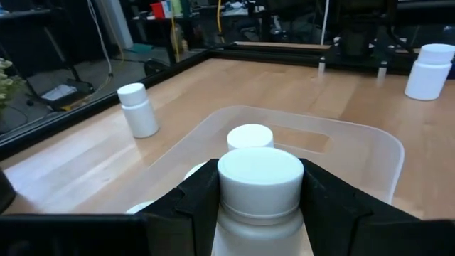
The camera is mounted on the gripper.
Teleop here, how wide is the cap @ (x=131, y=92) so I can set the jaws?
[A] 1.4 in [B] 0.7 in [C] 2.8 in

[A]

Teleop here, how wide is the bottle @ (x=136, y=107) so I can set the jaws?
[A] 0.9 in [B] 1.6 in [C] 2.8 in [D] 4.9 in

[B]

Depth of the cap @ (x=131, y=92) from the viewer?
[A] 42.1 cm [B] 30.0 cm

[B]

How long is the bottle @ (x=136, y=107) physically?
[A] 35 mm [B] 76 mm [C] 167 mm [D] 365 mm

[B]

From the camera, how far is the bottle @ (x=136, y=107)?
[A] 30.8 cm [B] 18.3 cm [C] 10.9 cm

[A]

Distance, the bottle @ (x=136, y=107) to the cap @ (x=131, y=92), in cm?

2.0 cm

